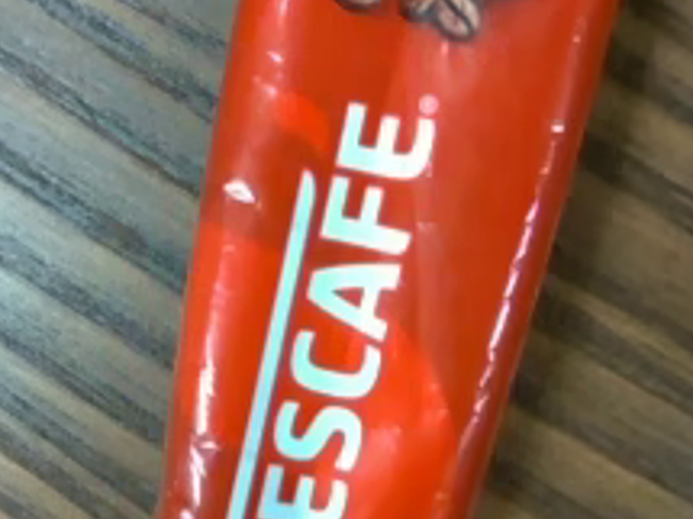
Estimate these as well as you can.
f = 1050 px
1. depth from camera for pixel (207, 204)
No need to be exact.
Roughly 3in.
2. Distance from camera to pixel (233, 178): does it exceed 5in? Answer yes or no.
No.
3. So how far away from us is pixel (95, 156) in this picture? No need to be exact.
Roughly 4in.
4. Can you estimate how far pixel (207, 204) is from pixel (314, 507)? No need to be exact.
Roughly 1in.
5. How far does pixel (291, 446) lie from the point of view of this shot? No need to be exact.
Roughly 3in.
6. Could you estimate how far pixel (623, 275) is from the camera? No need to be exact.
Roughly 4in.
